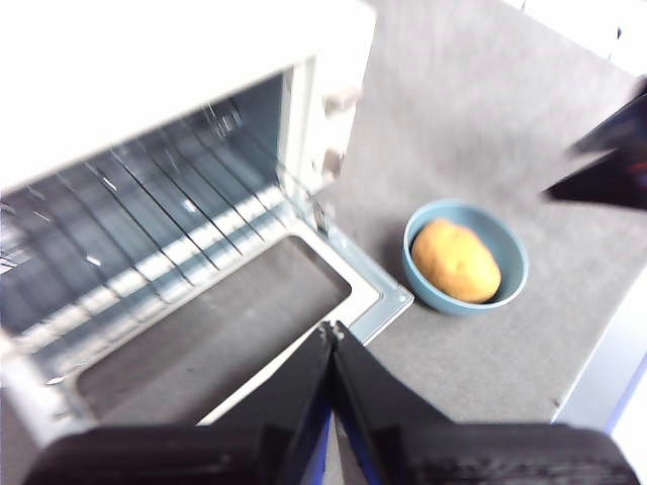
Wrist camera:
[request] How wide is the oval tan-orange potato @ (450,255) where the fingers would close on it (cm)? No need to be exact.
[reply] 7 cm
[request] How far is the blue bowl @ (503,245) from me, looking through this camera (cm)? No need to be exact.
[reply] 47 cm
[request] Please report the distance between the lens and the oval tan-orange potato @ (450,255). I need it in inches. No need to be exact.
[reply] 17 in
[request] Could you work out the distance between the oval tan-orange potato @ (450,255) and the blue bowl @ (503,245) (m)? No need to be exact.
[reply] 0.07 m
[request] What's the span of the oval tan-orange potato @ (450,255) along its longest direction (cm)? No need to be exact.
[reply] 9 cm
